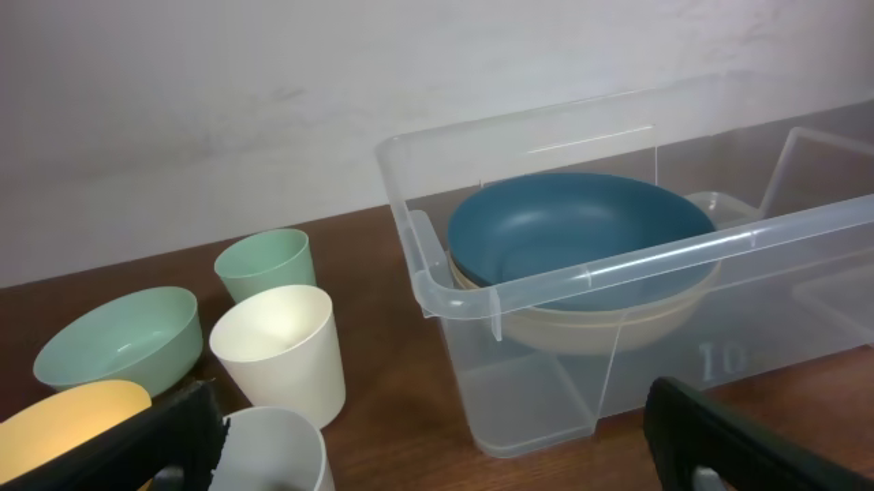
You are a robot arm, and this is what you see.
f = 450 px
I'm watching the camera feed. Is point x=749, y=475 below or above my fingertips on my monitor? below
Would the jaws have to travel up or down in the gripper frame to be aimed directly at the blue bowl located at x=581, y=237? down
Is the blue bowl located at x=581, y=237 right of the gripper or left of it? right
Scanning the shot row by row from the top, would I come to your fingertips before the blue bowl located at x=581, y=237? no
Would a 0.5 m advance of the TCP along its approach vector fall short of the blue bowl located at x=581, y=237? no
